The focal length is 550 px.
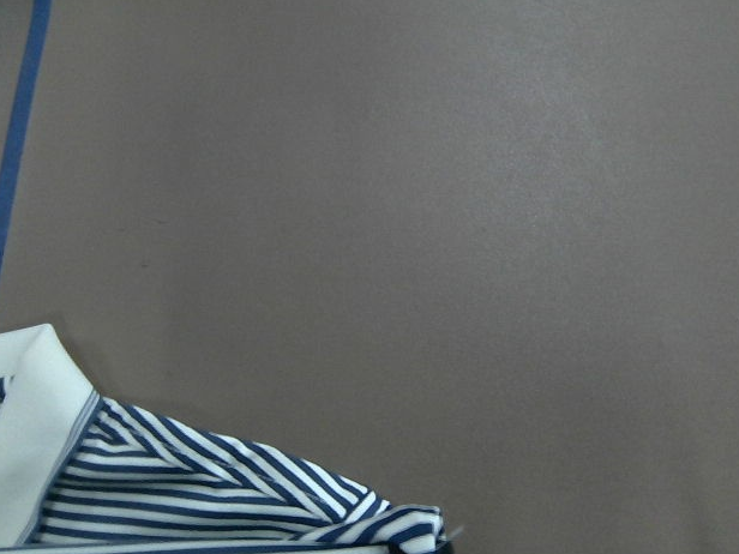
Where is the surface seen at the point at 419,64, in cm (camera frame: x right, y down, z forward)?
(2.4, -10.1, 26.2)

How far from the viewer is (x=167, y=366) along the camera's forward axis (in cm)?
23.7

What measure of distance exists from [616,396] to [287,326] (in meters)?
0.136

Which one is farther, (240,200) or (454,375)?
(240,200)

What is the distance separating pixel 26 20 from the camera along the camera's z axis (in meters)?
0.289

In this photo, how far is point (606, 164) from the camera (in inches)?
9.50

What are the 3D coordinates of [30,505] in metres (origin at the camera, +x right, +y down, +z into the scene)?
(-0.134, 0.091, 0.221)

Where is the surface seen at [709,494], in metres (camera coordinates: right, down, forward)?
(0.127, 0.081, 0.206)

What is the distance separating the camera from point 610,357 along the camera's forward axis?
22.1 cm

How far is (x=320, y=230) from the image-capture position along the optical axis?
0.807ft

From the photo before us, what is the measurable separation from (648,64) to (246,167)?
0.624 ft

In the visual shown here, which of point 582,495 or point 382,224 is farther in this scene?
point 382,224

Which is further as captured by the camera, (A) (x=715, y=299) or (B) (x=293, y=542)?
(A) (x=715, y=299)

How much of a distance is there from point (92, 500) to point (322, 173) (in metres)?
0.165

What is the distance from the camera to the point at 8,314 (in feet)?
0.817

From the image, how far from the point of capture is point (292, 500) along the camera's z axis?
0.689ft

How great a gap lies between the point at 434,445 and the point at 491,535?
0.038 metres

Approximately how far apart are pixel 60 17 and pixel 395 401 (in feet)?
0.856

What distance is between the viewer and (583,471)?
0.212 metres

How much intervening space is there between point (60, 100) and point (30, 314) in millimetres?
108

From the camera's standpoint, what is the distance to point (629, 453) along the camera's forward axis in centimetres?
21.2
